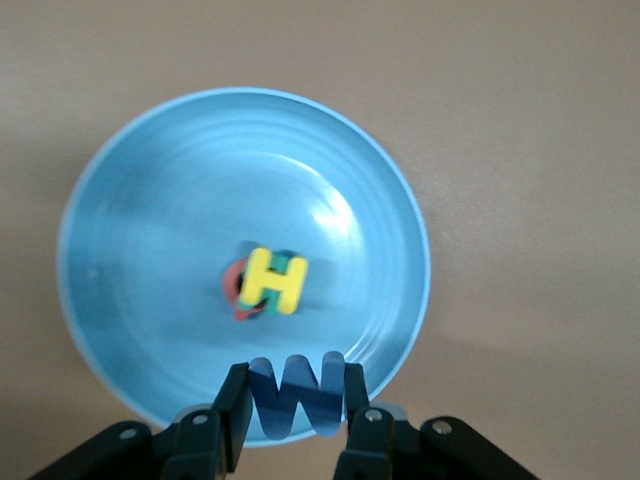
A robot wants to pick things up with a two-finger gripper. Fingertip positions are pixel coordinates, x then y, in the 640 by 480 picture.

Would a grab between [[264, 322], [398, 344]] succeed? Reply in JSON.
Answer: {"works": false, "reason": "slips"}

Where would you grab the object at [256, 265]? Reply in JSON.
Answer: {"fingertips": [[225, 269], [312, 307]]}

